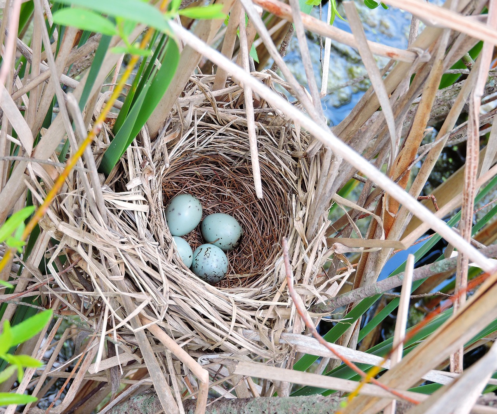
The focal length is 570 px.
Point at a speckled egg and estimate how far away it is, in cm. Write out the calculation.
Location: (221, 231)
Edge pixels: (202, 220), (240, 241)
Size in the image = √((240 - 202)² + (241 - 220)²) = 43 px
True size ≈ 2.6 cm
Distance = focal length × true size / size in the image = 570 × 2.6 / 43 = 34.5 cm
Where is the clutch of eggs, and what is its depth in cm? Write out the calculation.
Location: (211, 234)
Edge pixels: (176, 196), (225, 275)
Size in the image = √((225 - 176)² + (275 - 196)²) = 93 px
True size ≈ 5.4 cm
Distance = focal length × true size / size in the image = 570 × 5.4 / 93 = 33.1 cm
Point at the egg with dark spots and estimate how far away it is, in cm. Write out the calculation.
Location: (209, 264)
Edge pixels: (200, 245), (219, 281)
Size in the image = √((219 - 200)² + (281 - 245)²) = 41 px
True size ≈ 2.4 cm
Distance = focal length × true size / size in the image = 570 × 2.4 / 41 = 33.4 cm
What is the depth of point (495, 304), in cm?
17.3
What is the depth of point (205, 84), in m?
0.280
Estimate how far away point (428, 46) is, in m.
0.216
